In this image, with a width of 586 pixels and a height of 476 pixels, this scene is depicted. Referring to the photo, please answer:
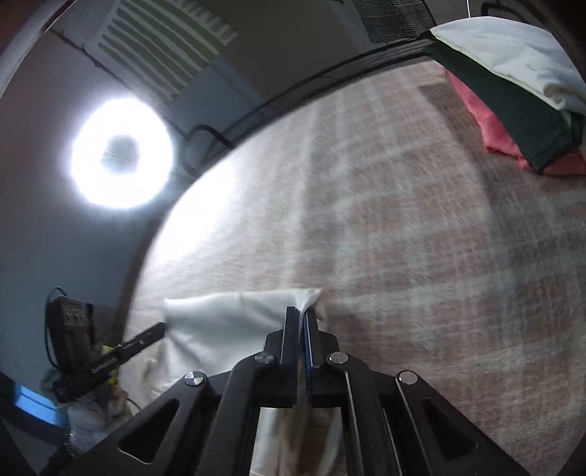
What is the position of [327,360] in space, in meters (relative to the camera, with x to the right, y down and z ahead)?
(0.012, 0.038, 0.077)

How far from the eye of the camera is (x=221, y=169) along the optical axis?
1.245 ft

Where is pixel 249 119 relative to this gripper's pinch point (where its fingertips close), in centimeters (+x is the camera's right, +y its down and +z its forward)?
(-20.8, -65.0, 76.0)

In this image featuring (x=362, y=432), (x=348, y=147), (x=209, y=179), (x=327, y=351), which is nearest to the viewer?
(x=362, y=432)

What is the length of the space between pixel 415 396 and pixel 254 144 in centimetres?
37.7

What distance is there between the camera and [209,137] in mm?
988

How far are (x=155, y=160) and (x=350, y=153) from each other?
1.667ft

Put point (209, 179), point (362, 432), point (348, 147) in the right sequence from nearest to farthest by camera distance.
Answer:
point (362, 432), point (348, 147), point (209, 179)

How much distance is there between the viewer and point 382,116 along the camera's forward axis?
180mm

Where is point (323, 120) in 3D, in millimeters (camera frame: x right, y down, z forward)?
(34, -162, 240)

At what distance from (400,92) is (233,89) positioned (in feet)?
4.363

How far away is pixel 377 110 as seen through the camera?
0.620 feet

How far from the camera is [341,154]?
0.619ft

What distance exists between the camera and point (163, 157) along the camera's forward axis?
471 mm

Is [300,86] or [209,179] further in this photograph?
[300,86]

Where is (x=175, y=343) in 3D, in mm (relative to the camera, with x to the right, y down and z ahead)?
(-134, 99, 219)

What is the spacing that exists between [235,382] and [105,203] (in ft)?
2.108

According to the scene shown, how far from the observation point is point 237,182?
0.297m

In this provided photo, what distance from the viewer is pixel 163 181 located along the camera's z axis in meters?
0.506

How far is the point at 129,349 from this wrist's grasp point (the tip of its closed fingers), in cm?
23.6

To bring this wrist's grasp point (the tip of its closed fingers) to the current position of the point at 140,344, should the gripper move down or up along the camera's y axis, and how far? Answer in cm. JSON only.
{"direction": "down", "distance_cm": 7.5}

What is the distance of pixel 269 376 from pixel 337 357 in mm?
25

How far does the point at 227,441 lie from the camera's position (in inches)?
1.59

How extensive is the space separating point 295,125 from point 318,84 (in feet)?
1.908

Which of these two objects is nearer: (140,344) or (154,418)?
(154,418)

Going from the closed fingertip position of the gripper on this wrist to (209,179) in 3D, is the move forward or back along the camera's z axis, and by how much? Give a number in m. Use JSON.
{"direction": "forward", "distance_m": 0.268}

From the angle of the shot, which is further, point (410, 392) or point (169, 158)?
point (169, 158)
